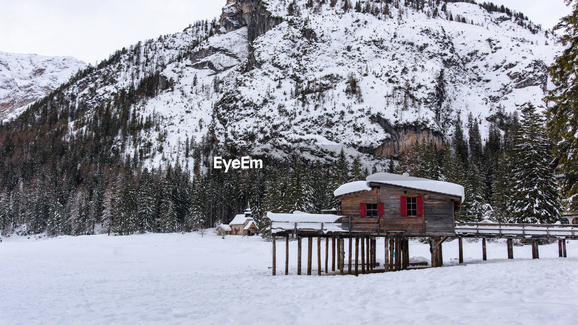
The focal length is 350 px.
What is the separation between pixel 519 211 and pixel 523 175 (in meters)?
3.57

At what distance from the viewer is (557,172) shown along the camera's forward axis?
2878 centimetres

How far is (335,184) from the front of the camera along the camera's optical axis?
62.8 metres

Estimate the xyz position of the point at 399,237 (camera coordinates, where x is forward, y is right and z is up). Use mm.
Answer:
(27094, 8585, -5822)

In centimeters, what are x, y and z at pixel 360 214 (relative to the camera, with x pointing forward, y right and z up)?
(2597, 528, -384)

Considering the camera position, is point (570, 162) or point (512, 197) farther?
point (512, 197)

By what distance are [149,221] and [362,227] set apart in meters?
60.9

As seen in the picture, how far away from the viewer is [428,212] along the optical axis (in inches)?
1000

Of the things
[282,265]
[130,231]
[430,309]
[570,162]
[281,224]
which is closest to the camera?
[430,309]

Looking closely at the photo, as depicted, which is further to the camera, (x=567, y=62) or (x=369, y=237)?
(x=369, y=237)

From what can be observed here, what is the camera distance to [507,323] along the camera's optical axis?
30.1 ft

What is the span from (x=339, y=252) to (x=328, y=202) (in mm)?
38516

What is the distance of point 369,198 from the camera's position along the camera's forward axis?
85.2 feet

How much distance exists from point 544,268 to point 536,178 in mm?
18703

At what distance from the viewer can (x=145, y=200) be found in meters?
76.2

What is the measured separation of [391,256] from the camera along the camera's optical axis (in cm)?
2702

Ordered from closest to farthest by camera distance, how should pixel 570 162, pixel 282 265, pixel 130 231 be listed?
1. pixel 570 162
2. pixel 282 265
3. pixel 130 231

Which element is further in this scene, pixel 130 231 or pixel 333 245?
pixel 130 231

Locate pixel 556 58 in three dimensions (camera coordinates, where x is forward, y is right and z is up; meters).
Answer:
(18.16, 13.86, 5.38)

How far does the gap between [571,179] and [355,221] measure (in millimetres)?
13060

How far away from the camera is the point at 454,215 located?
25688mm

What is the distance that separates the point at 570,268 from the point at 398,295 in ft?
33.4

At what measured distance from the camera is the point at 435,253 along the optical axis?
85.6 ft
